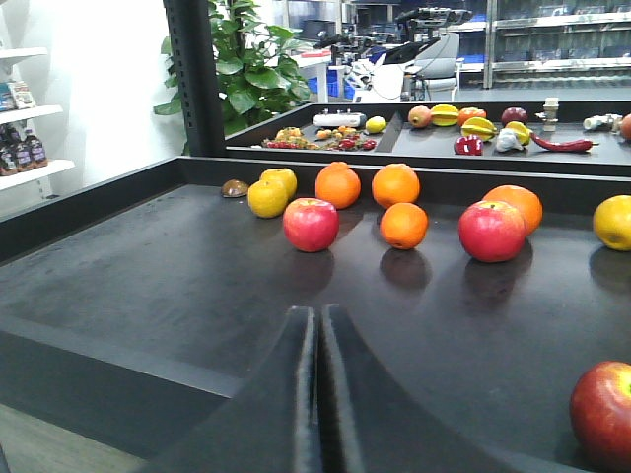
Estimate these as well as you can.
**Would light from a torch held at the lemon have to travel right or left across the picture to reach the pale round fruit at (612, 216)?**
right

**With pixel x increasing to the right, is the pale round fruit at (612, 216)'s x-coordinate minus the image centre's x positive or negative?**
positive

